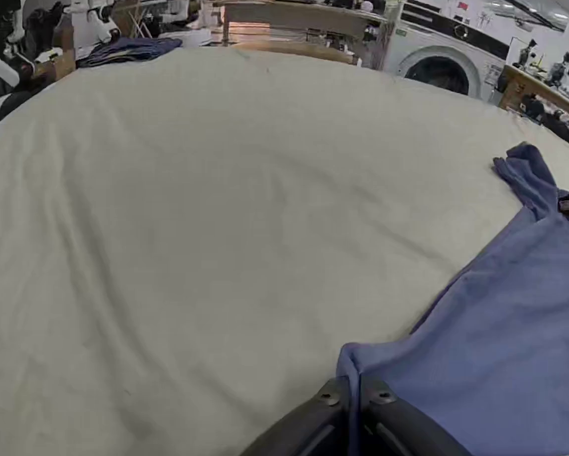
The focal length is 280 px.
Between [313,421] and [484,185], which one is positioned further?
[484,185]

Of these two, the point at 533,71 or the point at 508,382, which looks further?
the point at 533,71

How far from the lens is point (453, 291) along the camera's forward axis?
18.4 centimetres

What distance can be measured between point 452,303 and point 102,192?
1.113 ft

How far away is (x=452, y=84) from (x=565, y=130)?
331.4 cm

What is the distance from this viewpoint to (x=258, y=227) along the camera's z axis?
242 mm

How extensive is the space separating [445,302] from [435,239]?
87mm

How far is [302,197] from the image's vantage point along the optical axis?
0.901 feet

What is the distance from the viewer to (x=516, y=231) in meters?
0.252

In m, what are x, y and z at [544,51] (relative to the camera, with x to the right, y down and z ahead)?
(5.088, -4.024, 3.429)

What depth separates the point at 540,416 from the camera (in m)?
0.100

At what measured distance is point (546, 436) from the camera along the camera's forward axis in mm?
89

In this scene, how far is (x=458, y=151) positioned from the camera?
40.8 centimetres

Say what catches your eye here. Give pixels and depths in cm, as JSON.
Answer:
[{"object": "shirt", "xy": [538, 336], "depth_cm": 15.8}]

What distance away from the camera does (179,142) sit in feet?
1.101

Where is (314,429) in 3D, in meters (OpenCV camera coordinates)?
(0.007, 0.063, 0.075)

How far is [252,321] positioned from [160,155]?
235 mm
